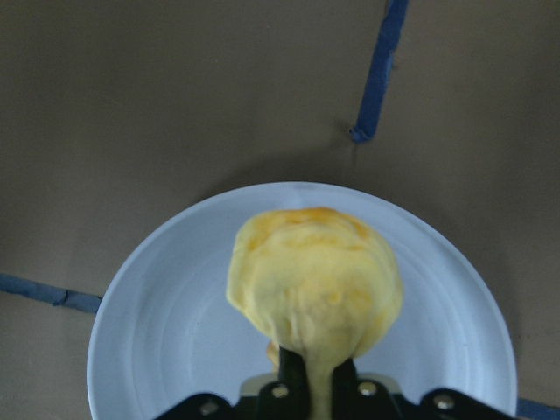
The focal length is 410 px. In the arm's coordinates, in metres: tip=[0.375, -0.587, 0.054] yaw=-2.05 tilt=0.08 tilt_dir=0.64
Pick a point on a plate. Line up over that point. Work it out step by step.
Plate: pixel (170, 340)
Going straight down, the gripper lands at: (311, 356)
Offset right in the image ≈ -0.074 m
Offset up in the image ≈ -0.013 m (measured parallel to the ground, though from here the point appears above the landing spot)
Image right, in the arm's axes = (cos(yaw), sin(yaw)) = (cos(-2.05), sin(-2.05)) = (-0.461, -0.887)
Image up, in the arm's axes = (-sin(yaw), cos(yaw)) = (0.887, -0.461)
Move = offset right × image right + offset up × image up = -0.074 × (-0.461, -0.887) + (-0.013) × (0.887, -0.461) = (0.023, 0.072) m
New position = tip + move = (0.375, -0.587) + (0.023, 0.072) = (0.398, -0.515) m
Distance to move = √(0.023² + 0.072²) = 0.076 m
Lined up before the move (within 0.02 m)? 0.076 ≥ 0.02, so no
